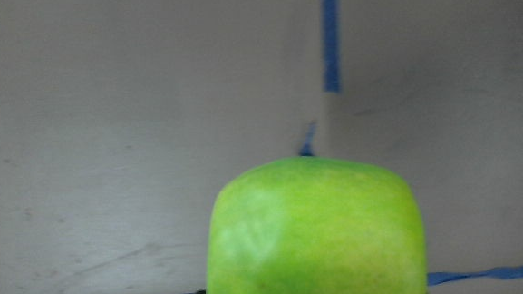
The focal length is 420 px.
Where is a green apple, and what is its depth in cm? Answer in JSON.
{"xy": [315, 287], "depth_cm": 10.9}
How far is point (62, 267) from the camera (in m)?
0.29
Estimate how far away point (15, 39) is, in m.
0.26
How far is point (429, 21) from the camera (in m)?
0.26
